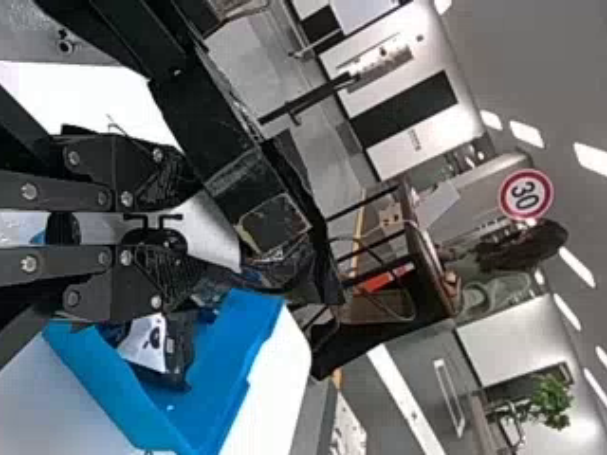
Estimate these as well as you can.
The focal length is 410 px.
What's the range from the camera to the surface at <164, 397> (metres)? Number only.
=> 0.43
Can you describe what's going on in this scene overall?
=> A black gripper hangs over a bright blue bin that has a black and white item in it, on a white surface. The view is tilted, and behind it is a cluttered indoor room with a desk, cables, white and black panels, and strips of light on a grey ceiling. A round traffic-style sign and some greenery also show up in the background.
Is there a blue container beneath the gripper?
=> Yes, a bright blue open container sits below the gripper's fingers.
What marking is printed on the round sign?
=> The round sign has the number 30 printed on it in black.
Give me the depth of the point at pixel <156, 345>. [metres] Number only.
=> 0.41
